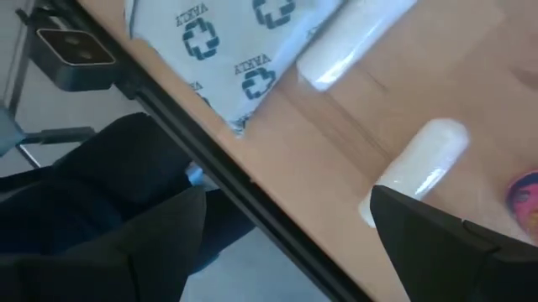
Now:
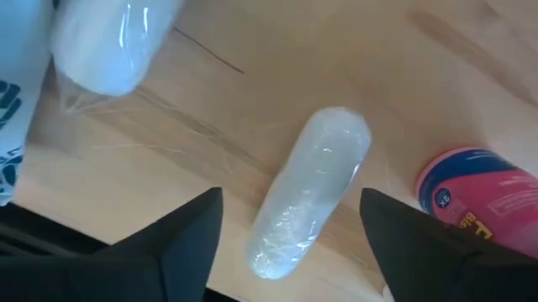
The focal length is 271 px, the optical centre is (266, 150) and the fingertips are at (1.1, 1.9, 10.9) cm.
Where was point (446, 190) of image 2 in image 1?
[527, 192]
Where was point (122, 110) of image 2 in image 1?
[309, 102]
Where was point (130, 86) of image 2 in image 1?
[325, 87]
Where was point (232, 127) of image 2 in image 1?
[372, 123]
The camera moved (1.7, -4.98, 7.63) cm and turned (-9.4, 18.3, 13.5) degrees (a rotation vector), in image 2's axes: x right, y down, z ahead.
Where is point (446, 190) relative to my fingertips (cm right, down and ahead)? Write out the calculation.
Same point in image 1: (527, 192)
Lens distortion: small
Without the rotation = (527, 192) rotated by (9.4, -18.3, -13.5) degrees = (394, 103)
Parallax in y = 103 - 190 = -87 px
Pixels from centre = 103 - 150 = -47 px
Depth = (focal length * move down - pixels from centre * move ahead) / parallax = (271 * (-4.98) - (-47) * 7.63) / (-87) = (-1349.58 - (-358.61)) / (-87) = -990.97 / (-87) = 11.4 cm
Right of the camera = (x - centre x) * depth / focal length = (446 - 266) * 11.4 / 271 = 7.6 cm
Down from the camera = (y - centre y) * depth / focal length = (190 - 150) * 11.4 / 271 = 1.7 cm
From the fingertips = (right, down, depth) - fingertips = (7.6, 1.7, 11.4) - (1.1, 1.9, 10.9) = (6.5, -0.2, 0.5) cm
Would the fingertips close on that exact spot? no
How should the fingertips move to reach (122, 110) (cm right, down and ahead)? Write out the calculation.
Same point in image 1: (309, 102)
Lens distortion: small
Without the rotation = (309, 102) rotated by (9.4, -18.3, -13.5) degrees = (204, 55)
Parallax in x = 204 - 122 = 82 px
Pixels from centre = 204 - 266 = -62 px
Depth = (focal length * move right - pixels from centre * move ahead) / parallax = (271 * 1.7 - (-62) * 7.63) / 82 = (460.7 - (-473.06)) / 82 = 933.76 / 82 = 11.4 cm
Right of the camera = (x - centre x) * depth / focal length = (122 - 266) * 11.4 / 271 = -6.1 cm
Down from the camera = (y - centre y) * depth / focal length = (110 - 150) * 11.4 / 271 = -1.7 cm
From the fingertips = (right, down, depth) - fingertips = (-6.1, -1.7, 11.4) - (1.1, 1.9, 10.9) = (-7.2, -3.6, 0.5) cm
Would the fingertips close on that exact spot? no
